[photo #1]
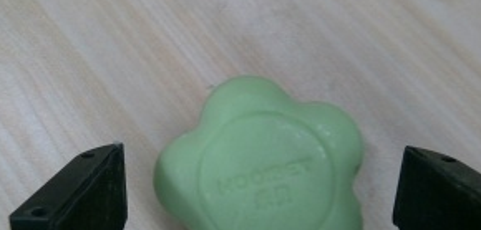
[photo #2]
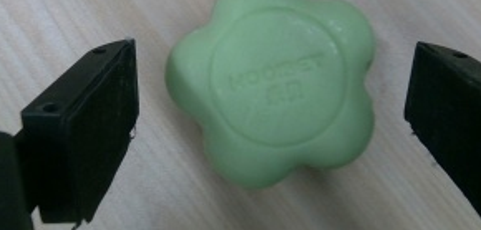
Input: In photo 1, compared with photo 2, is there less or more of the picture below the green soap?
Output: less
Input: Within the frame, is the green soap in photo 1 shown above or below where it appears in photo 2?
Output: below
